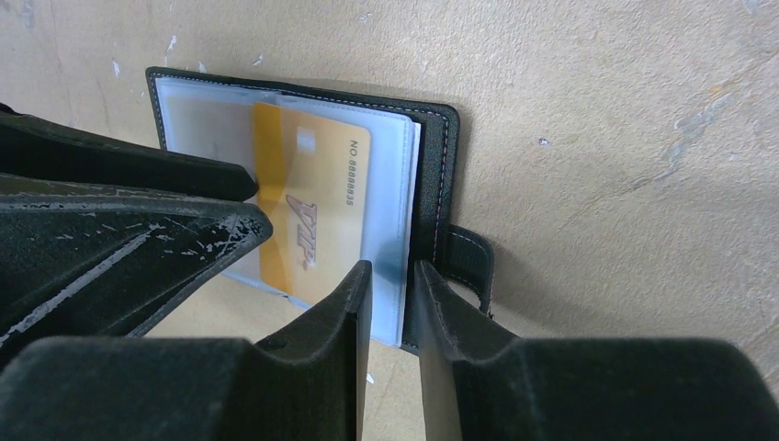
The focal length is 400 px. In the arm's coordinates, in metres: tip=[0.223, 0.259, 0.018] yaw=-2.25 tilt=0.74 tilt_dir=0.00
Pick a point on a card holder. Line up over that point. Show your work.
Card holder: pixel (447, 245)
Where the gripper would land: (394, 266)
Error right in the picture ≈ 0.019 m
Error up in the picture ≈ 0.010 m
Picture right, in the arm's axes = (cos(yaw), sin(yaw)) = (cos(-2.25), sin(-2.25)) = (-0.628, -0.778)
Picture up, in the arm's axes = (-sin(yaw), cos(yaw)) = (0.778, -0.628)
Move = error right × picture right + error up × picture up = 0.019 × (-0.628, -0.778) + 0.010 × (0.778, -0.628) = (-0.004, -0.021) m
Goal = tip + move = (0.223, 0.259) + (-0.004, -0.021) = (0.219, 0.238) m
Length of the move = √((-0.004)² + (-0.021)²) = 0.021 m
Lined up already (within 0.02 m)? 0.021 ≥ 0.02, so no
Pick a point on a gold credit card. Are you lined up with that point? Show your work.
Gold credit card: pixel (312, 149)
Where the gripper would land: (394, 266)
Error right in the picture ≈ -0.033 m
Error up in the picture ≈ 0.042 m
Picture right, in the arm's axes = (cos(yaw), sin(yaw)) = (cos(-2.25), sin(-2.25)) = (-0.628, -0.778)
Picture up, in the arm's axes = (-sin(yaw), cos(yaw)) = (0.778, -0.628)
Move = error right × picture right + error up × picture up = -0.033 × (-0.628, -0.778) + 0.042 × (0.778, -0.628) = (0.053, -0.001) m
Goal = tip + move = (0.223, 0.259) + (0.053, -0.001) = (0.276, 0.258) m
Length of the move = √(0.053² + (-0.001)²) = 0.053 m
Lined up (within 0.02 m)? 0.053 ≥ 0.02, so no
